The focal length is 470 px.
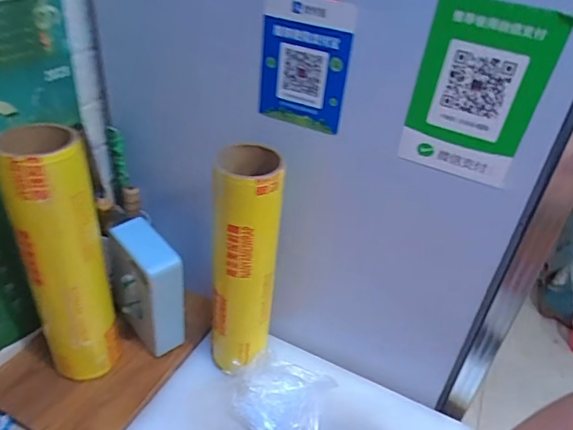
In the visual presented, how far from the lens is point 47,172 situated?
0.508 m

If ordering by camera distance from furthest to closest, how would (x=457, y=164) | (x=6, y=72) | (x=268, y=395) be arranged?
1. (x=268, y=395)
2. (x=6, y=72)
3. (x=457, y=164)

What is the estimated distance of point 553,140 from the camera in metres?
0.474

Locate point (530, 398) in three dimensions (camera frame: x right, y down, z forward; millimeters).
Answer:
(909, 686, 1735)

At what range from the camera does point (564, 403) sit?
397 millimetres

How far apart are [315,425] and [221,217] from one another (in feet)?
1.052

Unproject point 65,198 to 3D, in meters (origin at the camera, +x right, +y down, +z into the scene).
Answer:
(-0.248, -0.019, 0.531)

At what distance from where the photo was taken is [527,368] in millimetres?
1837

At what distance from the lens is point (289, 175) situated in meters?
0.671

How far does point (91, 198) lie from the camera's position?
0.565 metres

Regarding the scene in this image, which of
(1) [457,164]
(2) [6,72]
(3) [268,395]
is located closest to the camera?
(1) [457,164]

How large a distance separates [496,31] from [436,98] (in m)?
0.085

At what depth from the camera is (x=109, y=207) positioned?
2.246ft

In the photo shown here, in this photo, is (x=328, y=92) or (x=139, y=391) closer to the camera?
(x=328, y=92)

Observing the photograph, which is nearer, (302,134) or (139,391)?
(302,134)

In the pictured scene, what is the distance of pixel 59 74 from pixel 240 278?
0.388 meters

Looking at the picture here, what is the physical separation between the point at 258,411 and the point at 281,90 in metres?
0.437

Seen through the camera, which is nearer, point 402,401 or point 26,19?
point 26,19

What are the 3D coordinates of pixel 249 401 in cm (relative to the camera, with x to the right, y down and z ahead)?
(-5.3, 26.5, 66.4)

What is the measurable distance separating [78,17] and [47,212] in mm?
307

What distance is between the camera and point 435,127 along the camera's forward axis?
516 mm

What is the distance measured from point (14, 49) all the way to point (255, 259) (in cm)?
39.9

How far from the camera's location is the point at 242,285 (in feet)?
2.001
